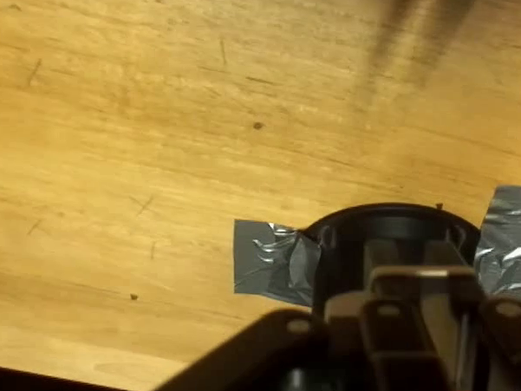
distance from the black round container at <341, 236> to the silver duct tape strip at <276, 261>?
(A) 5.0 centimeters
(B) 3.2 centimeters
A
